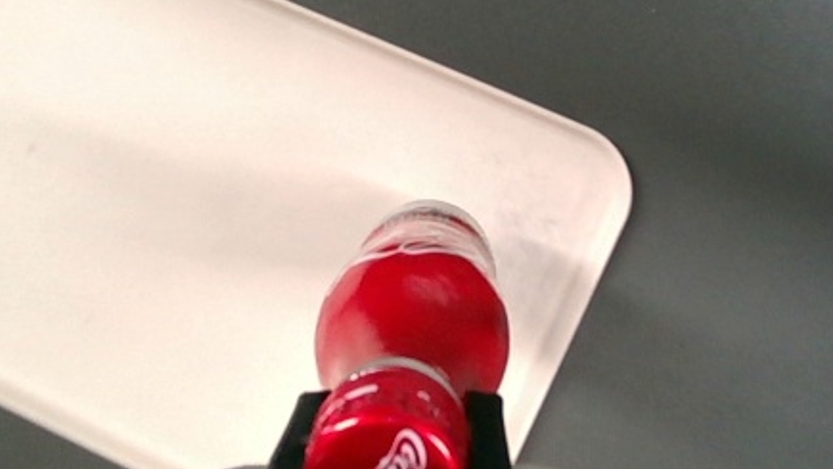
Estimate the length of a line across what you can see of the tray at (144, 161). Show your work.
Physical span ≈ 27.2 cm
Edge pixels: (130, 467), (320, 15)
Span in the image = √((320 − 130)² + (467 − 15)²) = 490 px
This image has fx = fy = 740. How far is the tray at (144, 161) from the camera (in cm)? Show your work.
Distance = focal length × physical span ÷ span in the image = 740 × 27.2 ÷ 490 = 41.1 cm
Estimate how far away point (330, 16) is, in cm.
38.3
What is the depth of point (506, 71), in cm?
37.5
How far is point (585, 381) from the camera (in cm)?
38.2
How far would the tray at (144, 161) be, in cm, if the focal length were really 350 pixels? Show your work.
Distance = focal length × physical span ÷ span in the image = 350 × 27.2 ÷ 490 = 19.4 cm
